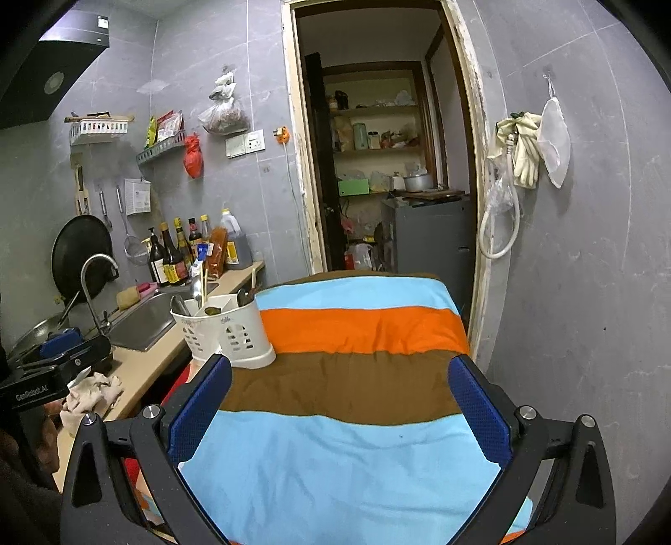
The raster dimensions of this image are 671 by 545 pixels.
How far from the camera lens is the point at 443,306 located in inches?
22.67

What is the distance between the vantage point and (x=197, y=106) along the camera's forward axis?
32.08 inches

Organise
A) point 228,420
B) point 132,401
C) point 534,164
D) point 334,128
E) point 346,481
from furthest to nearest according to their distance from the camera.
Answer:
point 334,128, point 534,164, point 132,401, point 228,420, point 346,481

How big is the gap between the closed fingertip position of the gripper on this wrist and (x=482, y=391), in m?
0.073

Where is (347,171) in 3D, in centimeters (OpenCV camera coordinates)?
(9.1, -98.0, 212.6)

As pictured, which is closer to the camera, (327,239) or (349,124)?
(327,239)

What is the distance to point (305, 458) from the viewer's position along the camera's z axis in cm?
25.7

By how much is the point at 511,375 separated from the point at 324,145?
5.824 feet

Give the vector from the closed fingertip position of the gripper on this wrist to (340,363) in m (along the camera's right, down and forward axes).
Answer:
(0.004, 0.101, 0.300)

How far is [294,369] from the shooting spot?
16.82 inches

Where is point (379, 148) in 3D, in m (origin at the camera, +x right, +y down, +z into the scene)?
(0.358, -1.146, 1.962)

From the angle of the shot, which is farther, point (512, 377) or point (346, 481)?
point (512, 377)

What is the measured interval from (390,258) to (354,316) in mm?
1128

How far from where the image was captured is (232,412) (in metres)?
0.337

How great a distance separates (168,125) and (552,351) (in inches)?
67.16

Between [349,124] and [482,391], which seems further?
[349,124]

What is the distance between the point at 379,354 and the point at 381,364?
0.087 feet

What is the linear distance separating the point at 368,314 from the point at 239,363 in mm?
293

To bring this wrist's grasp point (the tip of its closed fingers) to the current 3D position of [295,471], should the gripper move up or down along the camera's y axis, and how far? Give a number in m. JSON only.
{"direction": "down", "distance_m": 0.183}

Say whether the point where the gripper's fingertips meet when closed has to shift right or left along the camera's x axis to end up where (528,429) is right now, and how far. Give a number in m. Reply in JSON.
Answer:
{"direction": "right", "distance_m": 0.059}

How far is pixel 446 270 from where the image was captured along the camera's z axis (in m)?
1.388

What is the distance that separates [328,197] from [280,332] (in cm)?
139.6

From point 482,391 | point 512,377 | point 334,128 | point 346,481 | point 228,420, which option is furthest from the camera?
point 334,128

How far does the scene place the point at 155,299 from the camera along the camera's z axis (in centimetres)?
86.4

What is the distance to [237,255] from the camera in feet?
3.182

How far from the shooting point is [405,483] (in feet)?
0.697

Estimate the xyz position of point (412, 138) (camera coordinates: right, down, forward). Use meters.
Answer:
(0.645, -1.253, 1.921)
